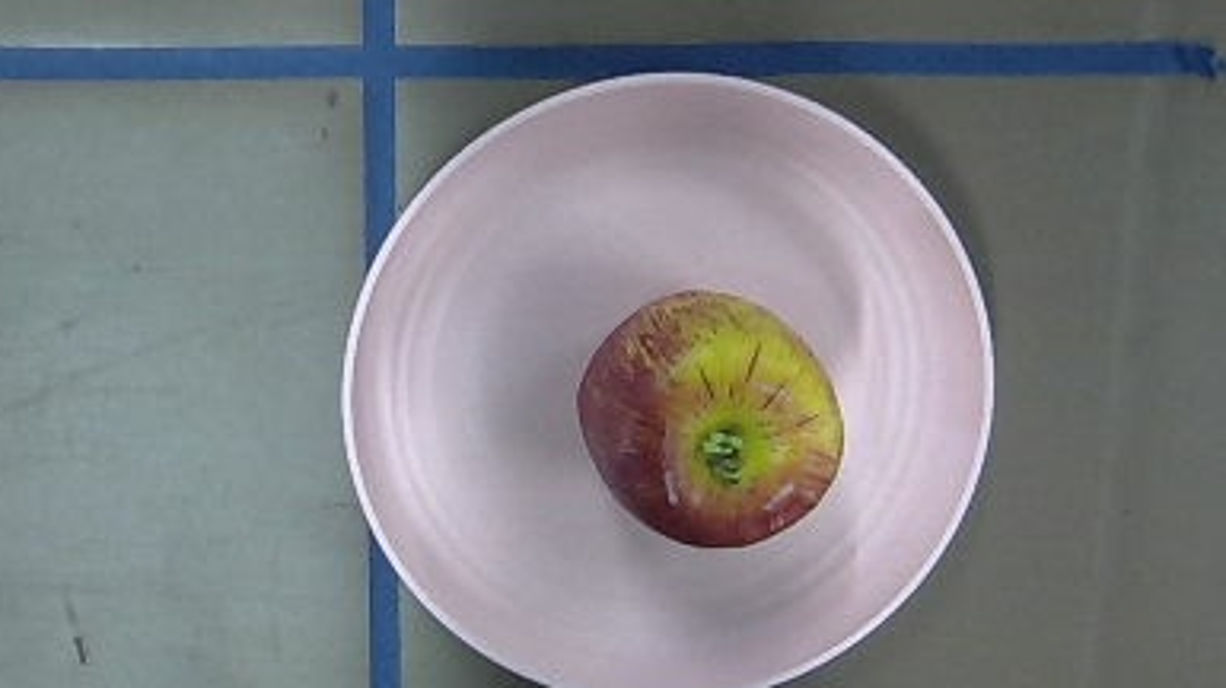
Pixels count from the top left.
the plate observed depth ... 46.1 cm
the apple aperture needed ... 7.4 cm
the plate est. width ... 19.9 cm
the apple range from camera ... 40.4 cm
